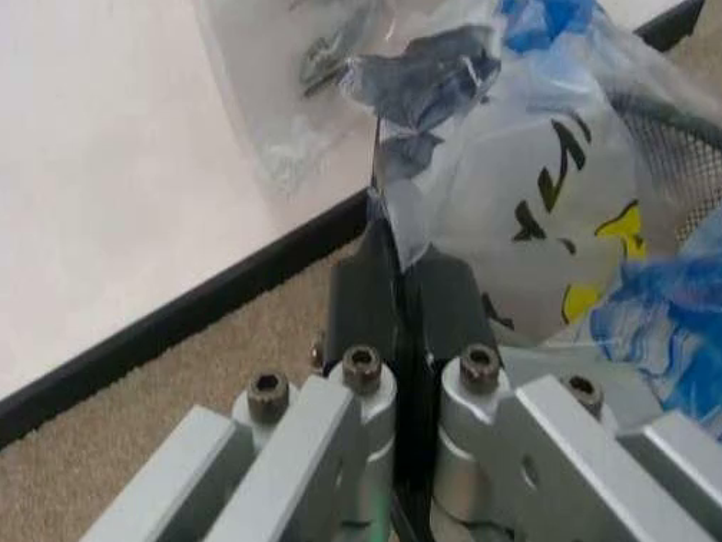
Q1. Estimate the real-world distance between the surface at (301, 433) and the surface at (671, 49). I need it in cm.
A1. 80.2 cm

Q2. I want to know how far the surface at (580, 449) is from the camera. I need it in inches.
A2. 2.7 in

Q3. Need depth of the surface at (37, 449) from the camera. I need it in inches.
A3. 19.5 in

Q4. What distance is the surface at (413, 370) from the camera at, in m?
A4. 0.103 m

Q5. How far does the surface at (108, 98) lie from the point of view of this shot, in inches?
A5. 13.6 in

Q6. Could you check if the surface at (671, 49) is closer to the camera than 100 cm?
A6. yes

